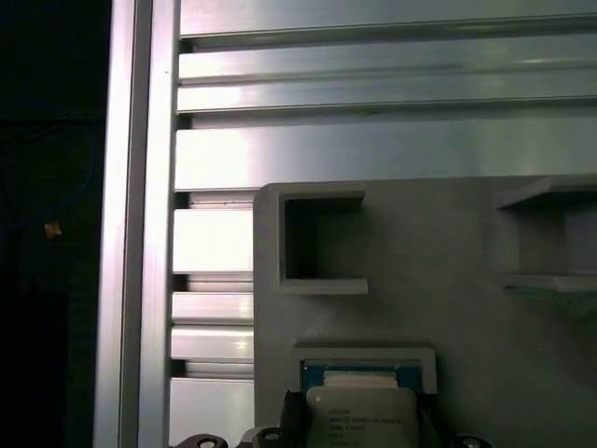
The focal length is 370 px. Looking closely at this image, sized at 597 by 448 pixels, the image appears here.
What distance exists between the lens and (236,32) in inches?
7.26

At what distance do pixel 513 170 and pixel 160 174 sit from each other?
0.545 feet

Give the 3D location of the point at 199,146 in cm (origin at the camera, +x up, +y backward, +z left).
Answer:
(4.0, -18.1, 4.9)

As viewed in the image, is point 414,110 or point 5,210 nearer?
point 414,110

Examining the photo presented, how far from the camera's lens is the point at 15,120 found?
3.688 feet

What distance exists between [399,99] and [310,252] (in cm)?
8.4

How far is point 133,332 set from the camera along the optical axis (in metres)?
0.177

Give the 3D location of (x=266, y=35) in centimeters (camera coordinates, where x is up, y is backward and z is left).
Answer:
(9.7, -18.4, 1.6)

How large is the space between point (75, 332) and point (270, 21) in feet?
3.729

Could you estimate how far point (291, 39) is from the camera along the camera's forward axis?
185mm

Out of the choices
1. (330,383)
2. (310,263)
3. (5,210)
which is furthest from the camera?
(5,210)

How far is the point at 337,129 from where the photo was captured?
0.576ft

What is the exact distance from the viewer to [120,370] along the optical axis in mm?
174

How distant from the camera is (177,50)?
18.7 cm

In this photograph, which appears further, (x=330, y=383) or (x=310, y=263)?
(x=310, y=263)

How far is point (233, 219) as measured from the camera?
6.94 inches

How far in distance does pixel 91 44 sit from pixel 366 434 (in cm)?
136.6

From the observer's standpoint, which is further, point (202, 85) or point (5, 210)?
point (5, 210)

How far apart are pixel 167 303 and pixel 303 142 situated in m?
0.101

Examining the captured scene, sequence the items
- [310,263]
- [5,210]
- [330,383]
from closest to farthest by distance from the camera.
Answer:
[330,383] < [310,263] < [5,210]

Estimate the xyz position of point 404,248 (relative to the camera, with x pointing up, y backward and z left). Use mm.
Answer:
(-9, -162, -46)

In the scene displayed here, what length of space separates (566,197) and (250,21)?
0.162 metres

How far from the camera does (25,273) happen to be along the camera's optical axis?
106.5cm
